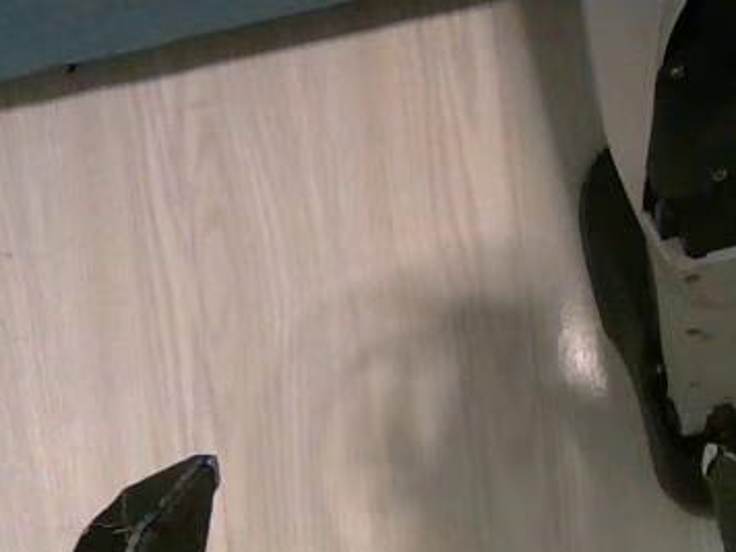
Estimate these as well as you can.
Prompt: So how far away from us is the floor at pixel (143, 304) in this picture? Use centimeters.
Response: Roughly 55.7 cm.

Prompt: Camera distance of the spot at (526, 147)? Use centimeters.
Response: Around 51.6 cm.

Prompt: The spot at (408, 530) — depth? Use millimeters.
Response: It's about 506 mm away.

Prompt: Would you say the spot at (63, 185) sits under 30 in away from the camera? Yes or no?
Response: Yes

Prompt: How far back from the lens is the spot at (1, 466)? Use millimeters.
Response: Somewhere near 559 mm.

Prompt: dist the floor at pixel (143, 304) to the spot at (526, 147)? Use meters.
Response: Close to 0.264 m.

